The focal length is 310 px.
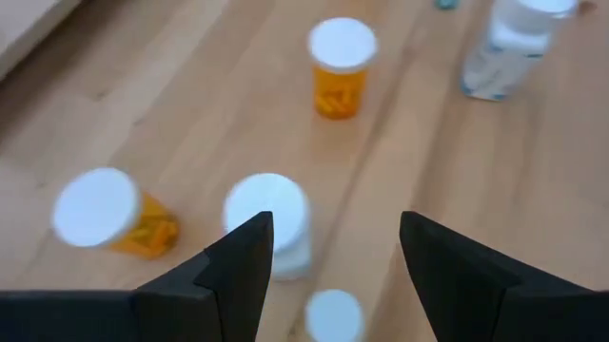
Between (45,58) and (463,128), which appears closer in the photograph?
(463,128)

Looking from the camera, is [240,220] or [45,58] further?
[45,58]

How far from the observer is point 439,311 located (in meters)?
0.080

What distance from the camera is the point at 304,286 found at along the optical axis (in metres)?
0.206

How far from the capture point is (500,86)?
238mm

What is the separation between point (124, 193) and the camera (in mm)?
166

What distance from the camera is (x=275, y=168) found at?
24.0 cm

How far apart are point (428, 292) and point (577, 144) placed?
24.3 centimetres

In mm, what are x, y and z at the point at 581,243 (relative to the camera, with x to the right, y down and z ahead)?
(190, 48, 211)

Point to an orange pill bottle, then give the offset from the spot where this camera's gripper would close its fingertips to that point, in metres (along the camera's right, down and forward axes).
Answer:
[110,214], offset (-0.113, 0.002, 0.052)

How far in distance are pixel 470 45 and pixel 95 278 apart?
0.363 m

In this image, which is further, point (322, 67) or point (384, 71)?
point (384, 71)

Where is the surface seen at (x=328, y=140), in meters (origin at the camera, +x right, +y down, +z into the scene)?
(0.018, -0.027, 0.249)

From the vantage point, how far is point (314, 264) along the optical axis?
0.211m

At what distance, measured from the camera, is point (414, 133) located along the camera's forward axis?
249mm

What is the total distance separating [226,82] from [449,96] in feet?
0.640

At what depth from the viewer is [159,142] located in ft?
0.831

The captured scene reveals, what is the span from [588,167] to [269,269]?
0.265m
